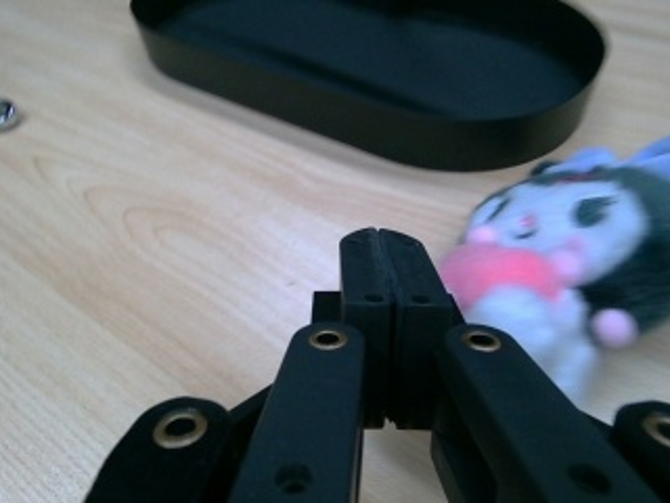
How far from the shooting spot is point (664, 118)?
23.6 cm

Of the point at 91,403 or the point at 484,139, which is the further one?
the point at 484,139

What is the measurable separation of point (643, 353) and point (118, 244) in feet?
0.69

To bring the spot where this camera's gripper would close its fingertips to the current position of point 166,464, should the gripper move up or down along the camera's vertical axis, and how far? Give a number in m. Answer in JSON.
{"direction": "down", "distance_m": 0.018}

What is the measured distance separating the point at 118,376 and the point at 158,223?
0.242 ft

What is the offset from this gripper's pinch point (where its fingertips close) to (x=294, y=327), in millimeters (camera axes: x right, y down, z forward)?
(-25, 22, 55)

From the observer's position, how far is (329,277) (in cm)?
18.2

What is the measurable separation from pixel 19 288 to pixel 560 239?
204 mm

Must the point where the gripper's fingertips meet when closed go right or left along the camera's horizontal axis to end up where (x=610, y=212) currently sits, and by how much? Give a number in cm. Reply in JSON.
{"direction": "right", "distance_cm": 6.8}

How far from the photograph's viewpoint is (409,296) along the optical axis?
0.259ft

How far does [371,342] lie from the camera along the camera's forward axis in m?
0.08

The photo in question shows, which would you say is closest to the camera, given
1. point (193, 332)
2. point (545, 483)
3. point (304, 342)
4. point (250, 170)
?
point (545, 483)

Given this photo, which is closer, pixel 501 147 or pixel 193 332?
pixel 193 332

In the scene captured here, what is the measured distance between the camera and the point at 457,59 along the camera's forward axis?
0.913 ft

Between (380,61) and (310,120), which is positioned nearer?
(310,120)

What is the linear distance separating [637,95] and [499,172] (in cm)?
10.9

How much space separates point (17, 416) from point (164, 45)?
0.21m

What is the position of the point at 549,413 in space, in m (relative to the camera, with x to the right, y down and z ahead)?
(0.027, 0.020, 0.056)

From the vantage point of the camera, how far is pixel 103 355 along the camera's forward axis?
6.51 inches

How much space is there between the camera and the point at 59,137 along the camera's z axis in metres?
0.26

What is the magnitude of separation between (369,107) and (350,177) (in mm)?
33

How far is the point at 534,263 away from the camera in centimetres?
12.5

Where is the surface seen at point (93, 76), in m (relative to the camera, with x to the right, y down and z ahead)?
(-0.158, -0.115, 0.297)

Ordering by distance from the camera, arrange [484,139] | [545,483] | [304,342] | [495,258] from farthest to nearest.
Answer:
[484,139], [495,258], [304,342], [545,483]

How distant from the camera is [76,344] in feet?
0.55

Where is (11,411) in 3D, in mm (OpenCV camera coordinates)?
(-109, 54, 154)

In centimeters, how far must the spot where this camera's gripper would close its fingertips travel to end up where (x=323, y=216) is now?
9.5
